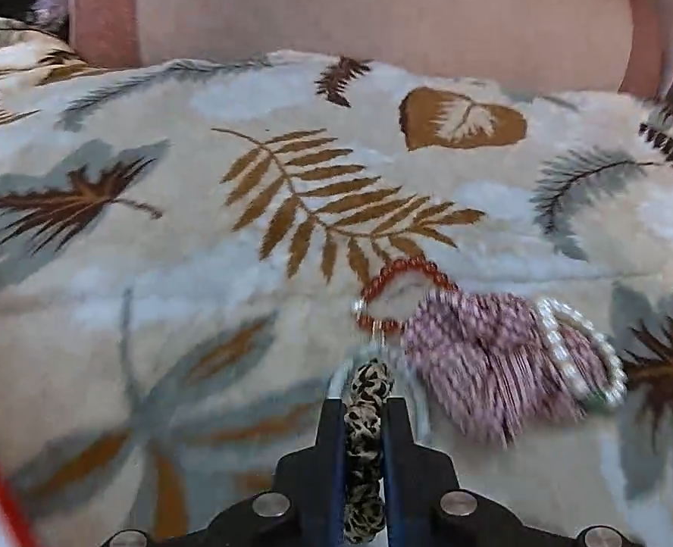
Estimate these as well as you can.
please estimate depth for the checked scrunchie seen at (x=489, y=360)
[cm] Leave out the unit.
18.8
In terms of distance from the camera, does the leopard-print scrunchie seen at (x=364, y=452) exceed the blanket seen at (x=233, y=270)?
Nope.
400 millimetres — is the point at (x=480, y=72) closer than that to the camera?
Nope.
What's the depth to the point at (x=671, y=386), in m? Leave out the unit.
0.213
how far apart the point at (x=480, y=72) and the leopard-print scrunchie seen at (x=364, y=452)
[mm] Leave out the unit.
512
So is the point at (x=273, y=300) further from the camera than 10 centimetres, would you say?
Yep.
